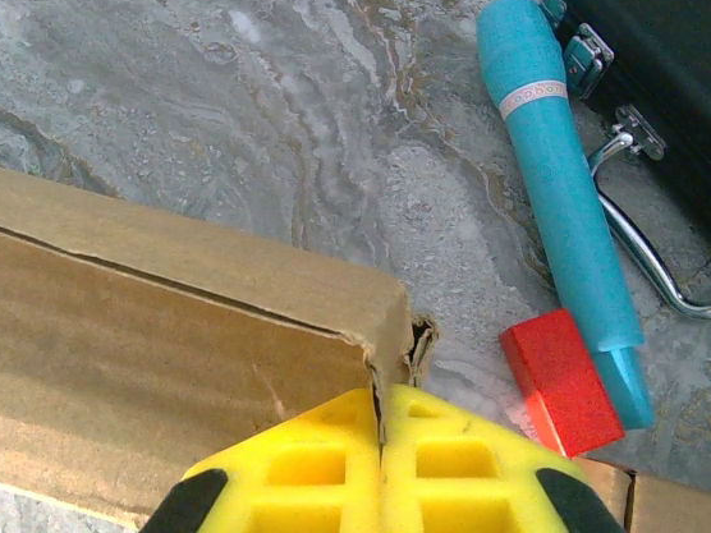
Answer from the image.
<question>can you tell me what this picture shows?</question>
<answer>a yellow gripper is at the edge of a brown cardboard box on a grey marbled surface, with a red block, a teal tube-like object and a black case with metal latches nearby.</answer>
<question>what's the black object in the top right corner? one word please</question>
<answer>case</answer>
<question>the red block at (559,382) how wide</question>
<answer>1.4 inches.</answer>
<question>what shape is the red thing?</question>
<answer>it's a rectangular block.</answer>
<question>how far apart the red block at (559,382) and the teal tube at (559,175)</question>
<answer>4.0 inches.</answer>
